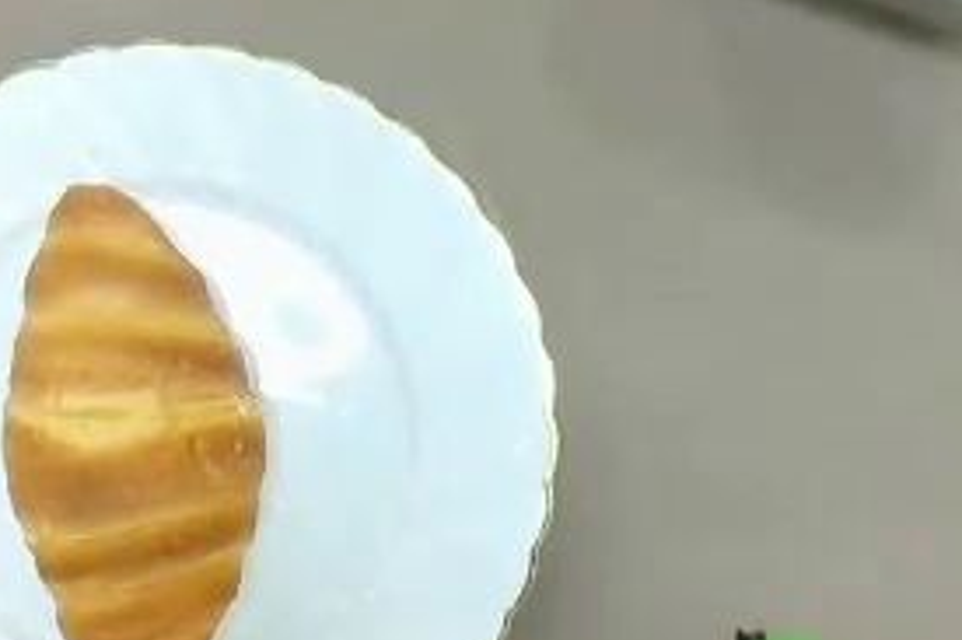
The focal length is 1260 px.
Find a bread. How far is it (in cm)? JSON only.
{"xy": [134, 417], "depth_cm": 31.8}
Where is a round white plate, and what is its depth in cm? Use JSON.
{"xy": [369, 288], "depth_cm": 35.2}
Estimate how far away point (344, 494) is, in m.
0.351
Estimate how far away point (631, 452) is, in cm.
35.8
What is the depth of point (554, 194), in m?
0.361
